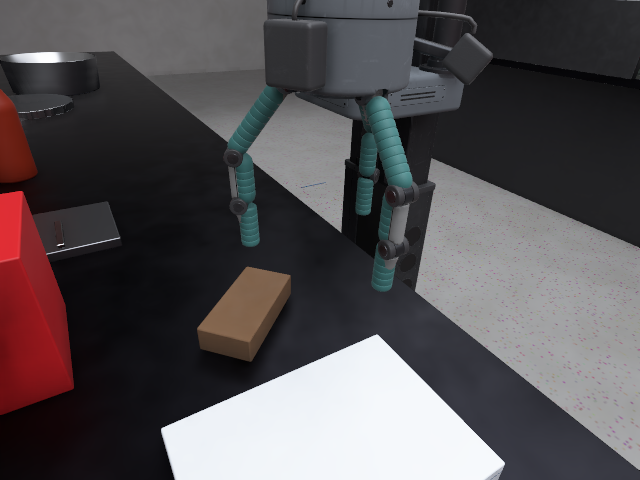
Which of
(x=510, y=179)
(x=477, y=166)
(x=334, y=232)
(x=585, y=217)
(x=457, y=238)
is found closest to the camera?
(x=334, y=232)

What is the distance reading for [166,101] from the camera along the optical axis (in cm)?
140.4

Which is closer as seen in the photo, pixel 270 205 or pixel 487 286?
pixel 270 205

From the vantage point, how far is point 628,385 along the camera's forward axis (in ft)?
5.262

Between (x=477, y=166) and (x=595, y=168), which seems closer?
(x=595, y=168)

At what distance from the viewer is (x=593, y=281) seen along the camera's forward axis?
219.9 cm

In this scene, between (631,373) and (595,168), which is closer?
(631,373)

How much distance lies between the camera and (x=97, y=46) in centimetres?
651.5

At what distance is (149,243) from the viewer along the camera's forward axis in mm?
615

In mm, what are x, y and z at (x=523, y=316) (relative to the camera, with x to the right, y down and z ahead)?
(962, 362, 1938)

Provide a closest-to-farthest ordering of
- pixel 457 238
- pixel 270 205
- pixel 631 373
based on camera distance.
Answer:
1. pixel 270 205
2. pixel 631 373
3. pixel 457 238

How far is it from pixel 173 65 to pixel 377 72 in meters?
7.989

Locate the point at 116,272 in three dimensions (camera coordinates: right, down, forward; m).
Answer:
(-0.273, 0.044, 0.550)

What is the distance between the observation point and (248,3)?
24.176 feet

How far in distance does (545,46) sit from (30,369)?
3084mm

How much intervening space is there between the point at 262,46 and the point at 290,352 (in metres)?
8.400

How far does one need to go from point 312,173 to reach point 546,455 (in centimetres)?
316.9

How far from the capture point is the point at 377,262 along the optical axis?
0.300 meters

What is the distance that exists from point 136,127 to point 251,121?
38.14 inches

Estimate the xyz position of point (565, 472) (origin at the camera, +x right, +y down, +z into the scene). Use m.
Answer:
(0.199, 0.189, 0.333)

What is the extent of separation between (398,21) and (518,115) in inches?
124.96

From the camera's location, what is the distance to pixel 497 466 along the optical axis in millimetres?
310

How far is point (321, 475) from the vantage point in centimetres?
30.0
